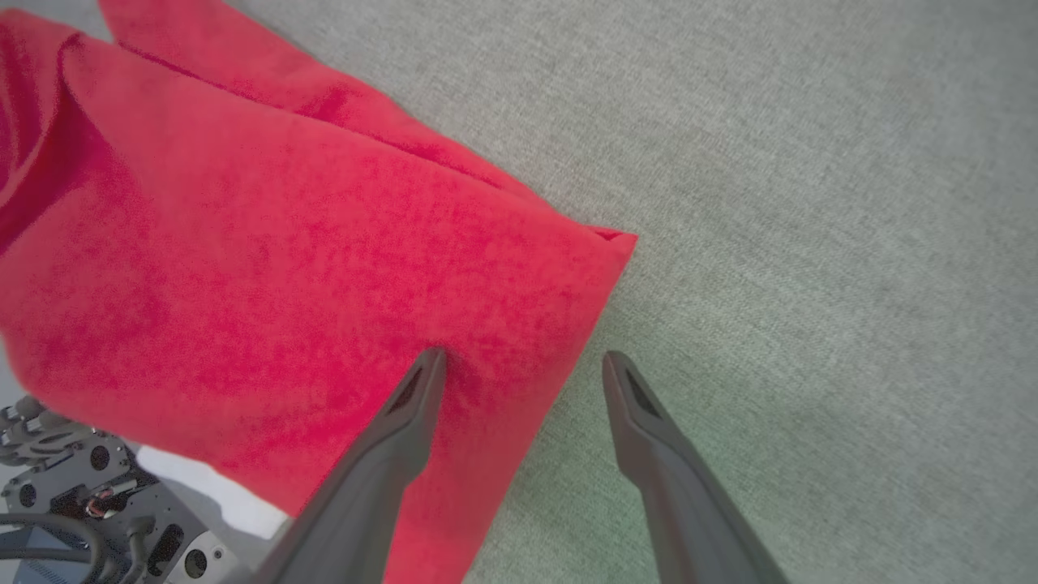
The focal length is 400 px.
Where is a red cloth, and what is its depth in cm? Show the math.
Location: (261, 240)
Endpoints: (154, 445), (347, 76)
Apparent size = √((347 − 154)² + (445 − 76)²) = 416 px
True size ≈ 14.9 cm
Depth = focal length × true size ÷ apparent size = 400 × 14.9 ÷ 416 = 14.3 cm
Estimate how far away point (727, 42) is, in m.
0.141
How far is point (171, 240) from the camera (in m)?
0.143
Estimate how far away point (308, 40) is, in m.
0.160
